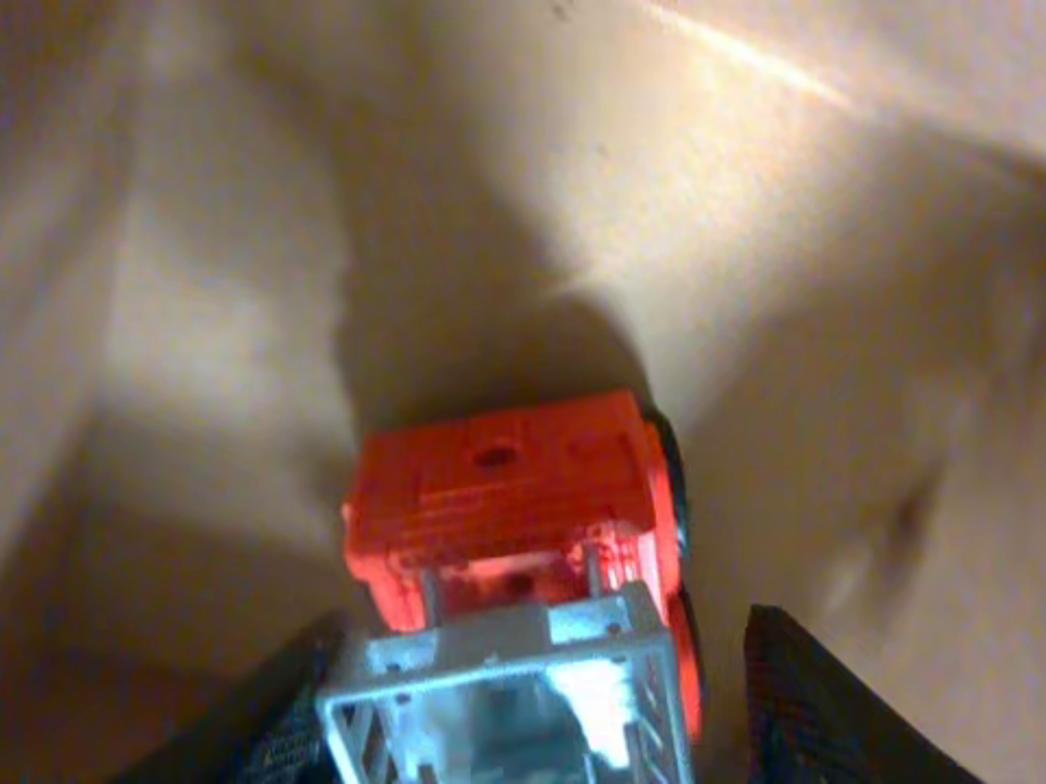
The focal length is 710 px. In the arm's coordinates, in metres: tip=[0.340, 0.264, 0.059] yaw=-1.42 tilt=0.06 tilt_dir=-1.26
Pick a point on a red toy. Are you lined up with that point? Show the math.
Red toy: at (497, 491)
Where the gripper would land: (530, 648)
Error right in the picture: about -0.003 m
Error up in the picture: about 0.012 m
Picture right, in the arm's axes = (cos(yaw), sin(yaw)) = (cos(-1.42), sin(-1.42)) = (0.150, -0.989)
Picture up, in the arm's axes = (-sin(yaw), cos(yaw)) = (0.989, 0.150)
Move = error right * picture right + error up * picture up = -0.003 * (0.150, -0.989) + 0.012 * (0.989, 0.150) = (0.011, 0.005) m
Goal = tip + move = (0.340, 0.264) + (0.011, 0.005) = (0.351, 0.269) m
Length of the move = sqrt(0.011^2 + 0.005^2) = 0.012 m
Lined up (within 0.02 m)? 0.012 < 0.02, so yes
